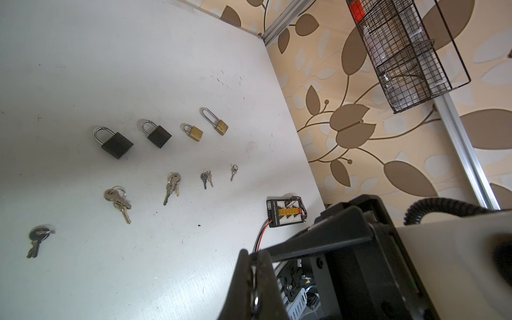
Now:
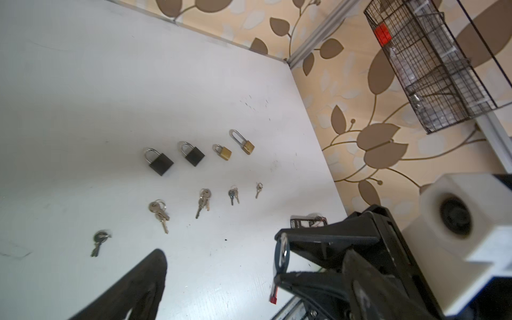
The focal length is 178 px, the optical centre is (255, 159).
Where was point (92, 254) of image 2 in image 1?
[29, 255]
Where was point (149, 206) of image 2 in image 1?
[104, 194]
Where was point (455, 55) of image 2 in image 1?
[421, 36]
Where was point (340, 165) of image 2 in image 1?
[313, 146]
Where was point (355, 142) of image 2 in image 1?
[328, 122]
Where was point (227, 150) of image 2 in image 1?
[197, 130]
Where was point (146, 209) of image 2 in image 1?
[100, 198]
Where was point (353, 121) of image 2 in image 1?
[326, 102]
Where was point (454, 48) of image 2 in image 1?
[420, 29]
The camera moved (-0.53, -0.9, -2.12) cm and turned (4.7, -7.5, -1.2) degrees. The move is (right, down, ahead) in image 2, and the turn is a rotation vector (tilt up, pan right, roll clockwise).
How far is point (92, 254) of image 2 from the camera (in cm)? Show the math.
Same point in image 1: (29, 255)
Lens distortion: small, but non-square pixels can throw off triangulation
Depth by eye ≈ 24.8 cm
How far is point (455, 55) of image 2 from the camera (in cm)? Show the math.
Same point in image 1: (421, 36)
Lens distortion: small, but non-square pixels can throw off triangulation
Depth by eye ≈ 45.5 cm
